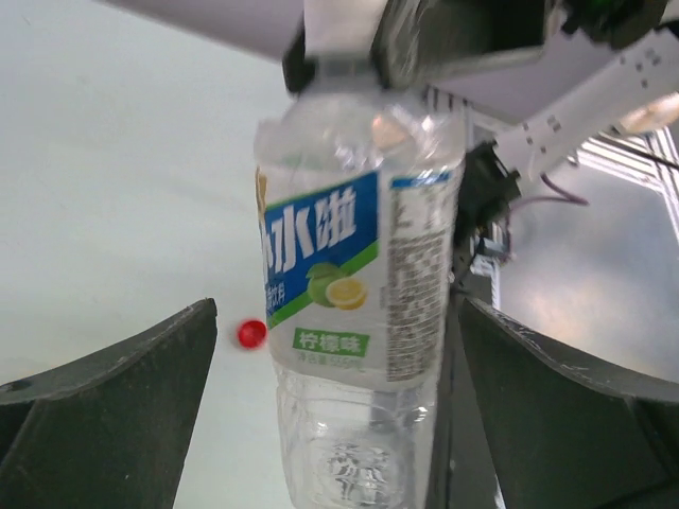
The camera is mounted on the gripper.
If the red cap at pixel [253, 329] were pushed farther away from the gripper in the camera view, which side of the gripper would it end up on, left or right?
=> left
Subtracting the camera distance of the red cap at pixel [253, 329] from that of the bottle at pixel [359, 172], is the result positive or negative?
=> negative
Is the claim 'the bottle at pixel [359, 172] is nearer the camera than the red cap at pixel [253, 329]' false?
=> no
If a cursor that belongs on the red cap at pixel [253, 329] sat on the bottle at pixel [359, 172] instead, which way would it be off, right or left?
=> right
